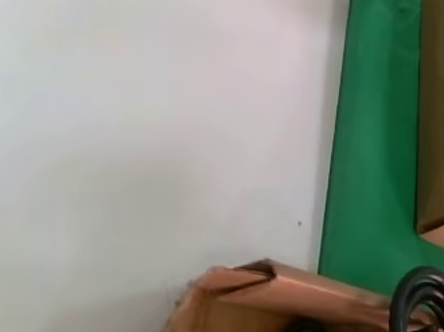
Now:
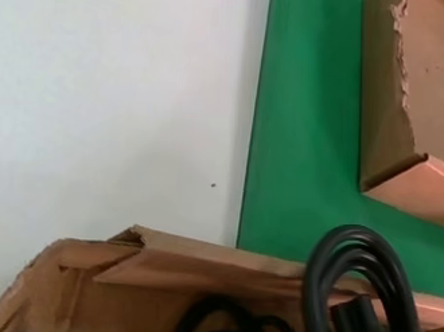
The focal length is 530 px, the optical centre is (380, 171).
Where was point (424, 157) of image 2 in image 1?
out of view
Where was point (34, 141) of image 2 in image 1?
[170, 183]
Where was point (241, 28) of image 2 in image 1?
[322, 87]
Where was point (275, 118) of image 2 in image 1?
[349, 167]
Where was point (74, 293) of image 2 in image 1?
[203, 310]
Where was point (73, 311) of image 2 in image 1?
[202, 324]
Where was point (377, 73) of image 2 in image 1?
[434, 129]
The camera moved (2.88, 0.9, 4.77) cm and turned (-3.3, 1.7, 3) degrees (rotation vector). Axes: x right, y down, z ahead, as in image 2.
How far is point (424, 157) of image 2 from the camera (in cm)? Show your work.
In image 1: out of view, so can't triangulate
Depth ≈ 29.5 cm
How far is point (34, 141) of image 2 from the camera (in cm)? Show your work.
In image 1: (170, 183)
Lens distortion: too large to triangulate
Depth ≈ 21.4 cm
